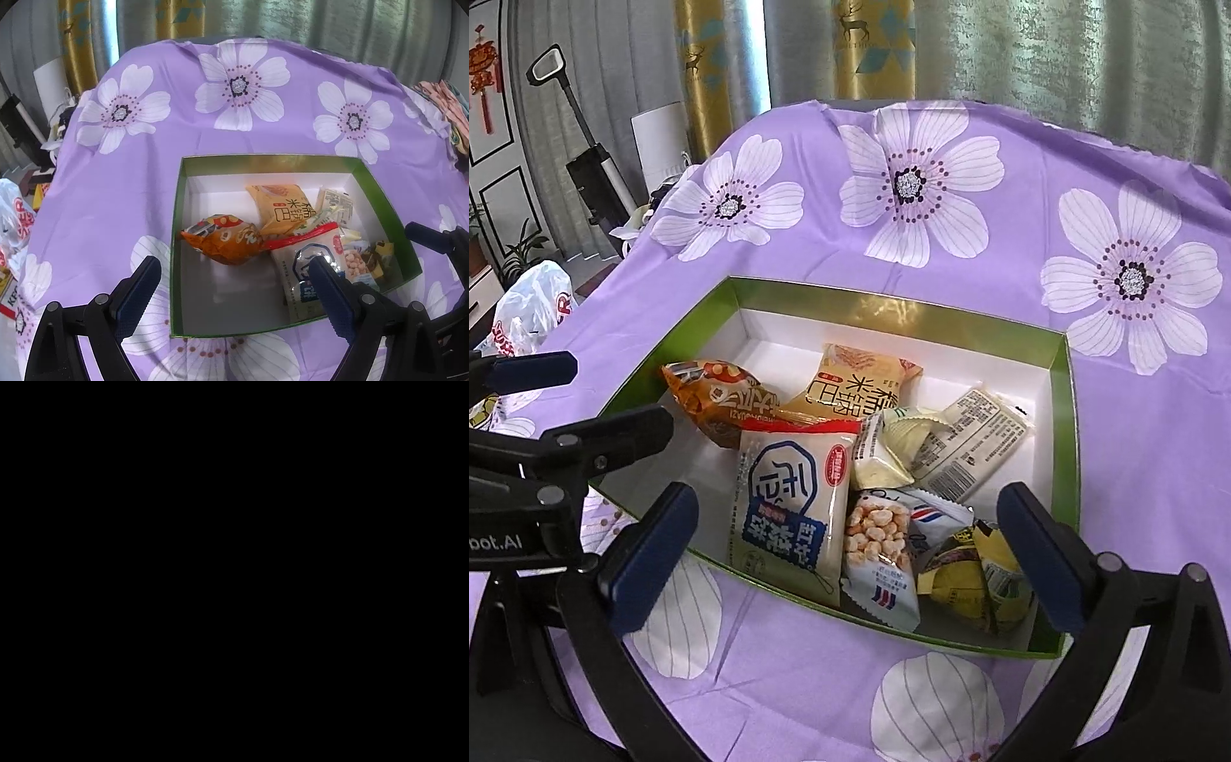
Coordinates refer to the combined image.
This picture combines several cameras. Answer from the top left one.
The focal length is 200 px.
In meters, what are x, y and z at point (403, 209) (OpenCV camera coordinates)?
(0.329, 0.031, 0.281)

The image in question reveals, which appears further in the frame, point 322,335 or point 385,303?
point 322,335

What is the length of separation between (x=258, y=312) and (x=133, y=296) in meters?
0.157

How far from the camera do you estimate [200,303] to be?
18.6 centimetres

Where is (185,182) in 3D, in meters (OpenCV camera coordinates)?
(-0.062, -0.010, 0.246)

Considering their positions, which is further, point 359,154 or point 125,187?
point 359,154

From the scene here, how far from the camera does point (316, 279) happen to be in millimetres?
94

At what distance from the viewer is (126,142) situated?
14.01 inches

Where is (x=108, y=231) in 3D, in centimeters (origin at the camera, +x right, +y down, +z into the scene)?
(-17.4, 5.5, 23.0)

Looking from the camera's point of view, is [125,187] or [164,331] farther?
[125,187]

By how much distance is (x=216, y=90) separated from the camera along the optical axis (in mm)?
390

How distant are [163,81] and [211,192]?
1.003 feet

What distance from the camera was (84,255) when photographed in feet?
0.660

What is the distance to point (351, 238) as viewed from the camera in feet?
0.579

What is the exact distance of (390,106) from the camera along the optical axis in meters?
0.374

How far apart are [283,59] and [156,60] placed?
29.4 cm

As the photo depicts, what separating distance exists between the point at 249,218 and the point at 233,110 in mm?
277

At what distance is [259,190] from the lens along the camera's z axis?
0.261 m

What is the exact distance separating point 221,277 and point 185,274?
0.041 m

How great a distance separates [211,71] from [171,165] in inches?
8.50

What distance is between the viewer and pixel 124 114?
40.4cm

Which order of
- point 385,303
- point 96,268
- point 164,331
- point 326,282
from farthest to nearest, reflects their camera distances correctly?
point 96,268 → point 164,331 → point 326,282 → point 385,303

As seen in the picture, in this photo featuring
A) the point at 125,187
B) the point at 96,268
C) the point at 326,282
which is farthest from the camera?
the point at 125,187
